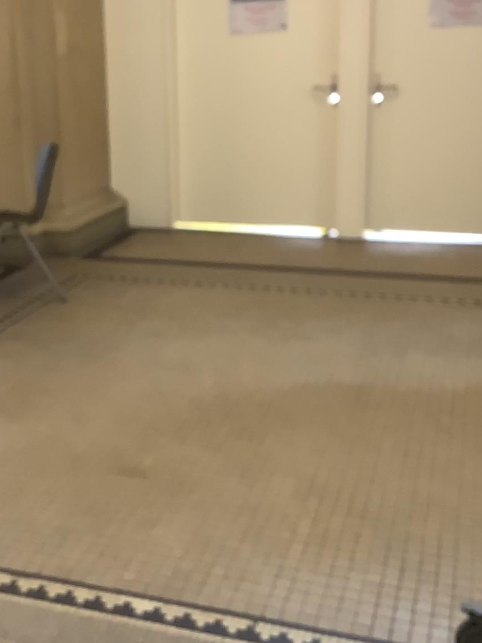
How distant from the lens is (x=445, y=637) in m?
2.23

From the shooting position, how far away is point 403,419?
3.39 metres

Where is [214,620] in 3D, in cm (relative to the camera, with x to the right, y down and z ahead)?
(-7, 72, 227)

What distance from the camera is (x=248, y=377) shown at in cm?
382

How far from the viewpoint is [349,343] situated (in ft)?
13.7

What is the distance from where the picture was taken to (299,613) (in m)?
2.31

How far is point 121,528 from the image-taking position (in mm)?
2650

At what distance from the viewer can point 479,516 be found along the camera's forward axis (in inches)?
108

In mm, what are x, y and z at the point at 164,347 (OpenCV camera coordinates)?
(-350, 120, 4168)

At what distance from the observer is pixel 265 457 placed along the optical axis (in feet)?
10.2

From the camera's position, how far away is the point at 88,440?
10.5 ft

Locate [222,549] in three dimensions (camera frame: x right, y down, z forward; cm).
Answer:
(-5, 62, 256)
